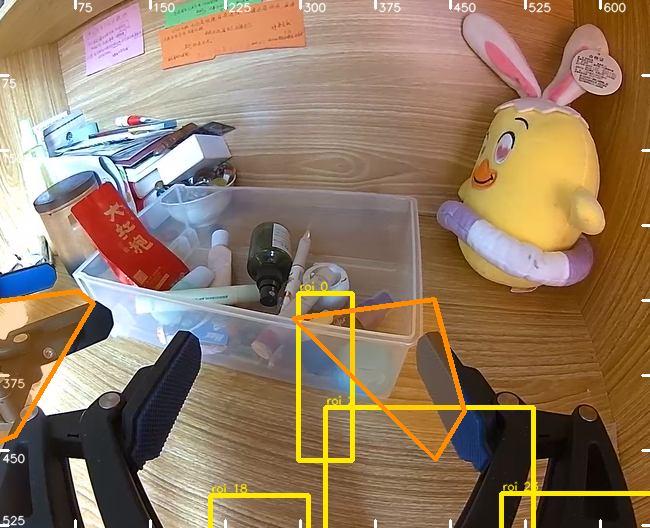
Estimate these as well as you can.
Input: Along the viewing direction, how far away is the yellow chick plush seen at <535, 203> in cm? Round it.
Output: approx. 19 cm
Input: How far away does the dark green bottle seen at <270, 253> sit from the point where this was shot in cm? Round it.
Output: approx. 26 cm
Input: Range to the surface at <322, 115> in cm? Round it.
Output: approx. 34 cm
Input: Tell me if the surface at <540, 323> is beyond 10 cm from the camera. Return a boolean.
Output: true
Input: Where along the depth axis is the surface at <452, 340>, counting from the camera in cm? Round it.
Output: approx. 23 cm
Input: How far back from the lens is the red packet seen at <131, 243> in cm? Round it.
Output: approx. 24 cm
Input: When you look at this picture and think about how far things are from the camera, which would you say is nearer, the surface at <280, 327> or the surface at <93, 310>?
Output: the surface at <93, 310>
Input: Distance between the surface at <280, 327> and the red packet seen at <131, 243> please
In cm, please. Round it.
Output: approx. 18 cm
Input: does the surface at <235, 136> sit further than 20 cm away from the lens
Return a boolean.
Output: true
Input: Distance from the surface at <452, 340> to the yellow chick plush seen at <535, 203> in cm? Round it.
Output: approx. 13 cm
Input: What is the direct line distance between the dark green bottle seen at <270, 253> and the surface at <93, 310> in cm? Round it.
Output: approx. 16 cm
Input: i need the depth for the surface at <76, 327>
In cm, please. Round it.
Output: approx. 10 cm
